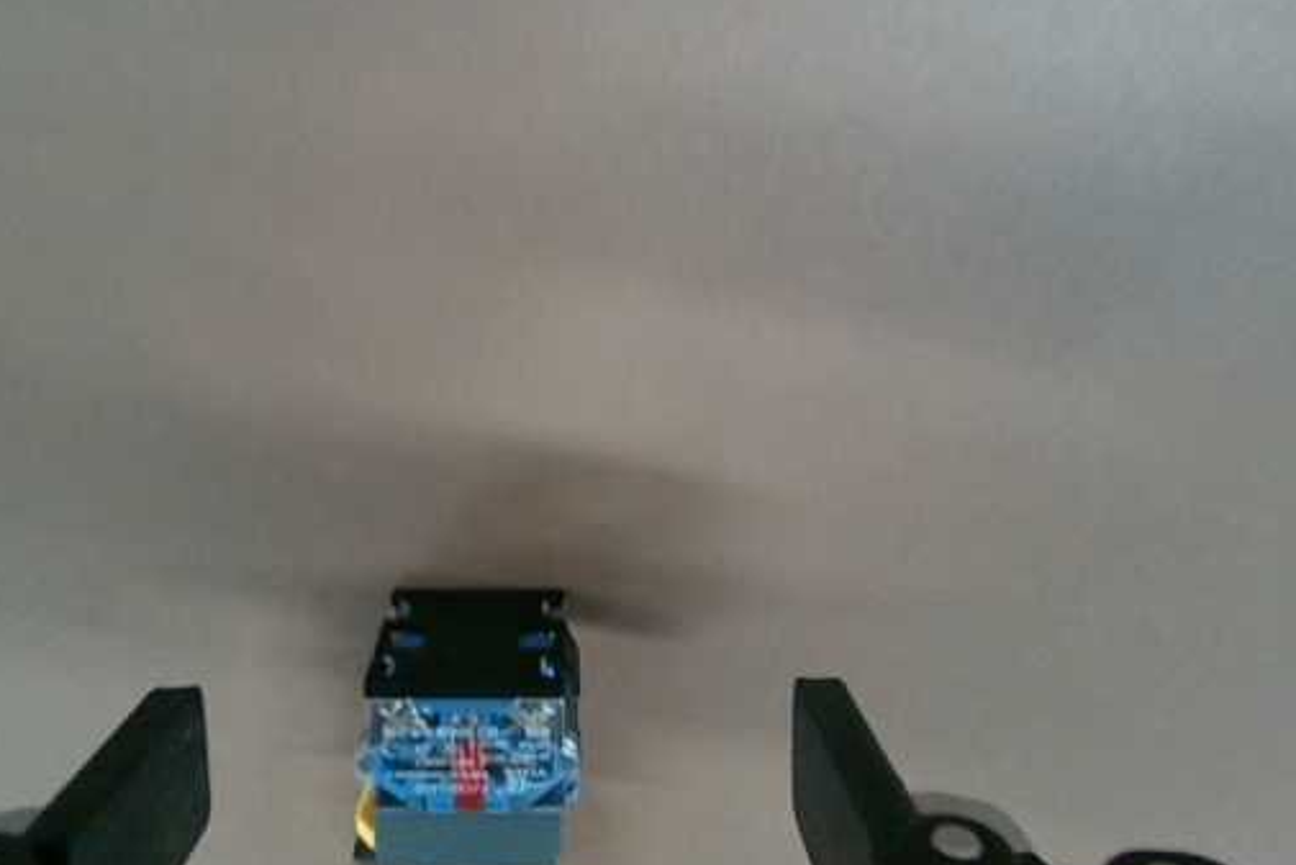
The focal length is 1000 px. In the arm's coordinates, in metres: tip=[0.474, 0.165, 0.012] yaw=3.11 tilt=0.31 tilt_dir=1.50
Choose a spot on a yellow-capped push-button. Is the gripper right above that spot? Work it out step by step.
Yellow-capped push-button: pixel (468, 743)
Where the gripper would land: (505, 705)
Gap right in the picture ~ -0.006 m
Gap up in the picture ~ -0.003 m
Picture right, in the arm's axes = (cos(yaw), sin(yaw)) = (cos(3.11), sin(3.11)) = (-1.000, 0.032)
Picture up, in the arm's axes = (-sin(yaw), cos(yaw)) = (-0.032, -1.000)
Move = gap right * picture right + gap up * picture up = -0.006 * (-1.000, 0.032) + (-0.003) * (-0.032, -1.000) = (0.006, 0.003) m
Target = tip + move = (0.474, 0.165) + (0.006, 0.003) = (0.480, 0.168) m
Length of the move = sqrt(0.006**2 + 0.003**2) = 0.007 m
Lined up (within 0.02 m)? 0.007 < 0.02, so yes
